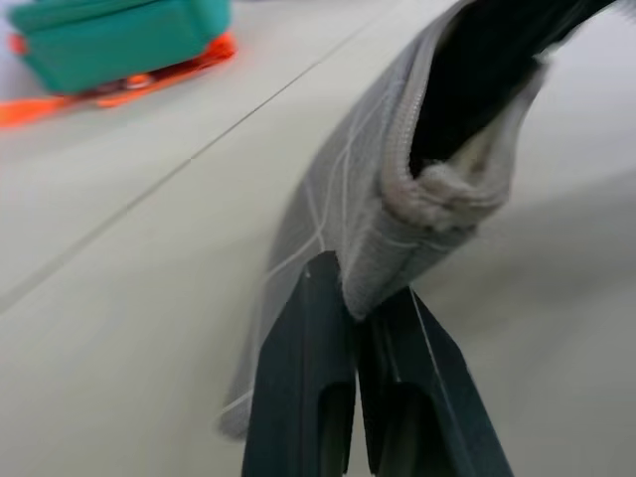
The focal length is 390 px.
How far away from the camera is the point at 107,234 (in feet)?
0.791

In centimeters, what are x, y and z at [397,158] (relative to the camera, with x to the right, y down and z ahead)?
(1.2, -1.3, 6.0)

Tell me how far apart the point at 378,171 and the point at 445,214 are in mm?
12

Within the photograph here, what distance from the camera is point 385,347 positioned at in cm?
6.4

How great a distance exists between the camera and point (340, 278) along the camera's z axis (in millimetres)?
72

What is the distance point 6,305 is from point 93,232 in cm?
6.0

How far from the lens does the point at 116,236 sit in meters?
0.239

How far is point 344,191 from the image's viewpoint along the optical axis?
91 millimetres

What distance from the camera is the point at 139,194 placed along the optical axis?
265 millimetres

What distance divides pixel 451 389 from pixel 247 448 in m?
0.031

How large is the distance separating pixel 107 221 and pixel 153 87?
0.244 meters

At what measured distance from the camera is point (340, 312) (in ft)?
0.213

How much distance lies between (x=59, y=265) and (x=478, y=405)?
0.246 metres

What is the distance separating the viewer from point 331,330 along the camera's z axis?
0.061m

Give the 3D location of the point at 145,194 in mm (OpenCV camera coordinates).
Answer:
(-116, -31, 264)

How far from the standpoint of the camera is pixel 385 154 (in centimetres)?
6.1

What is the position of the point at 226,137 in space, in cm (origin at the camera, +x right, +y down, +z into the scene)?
(-7.2, -8.1, 30.8)
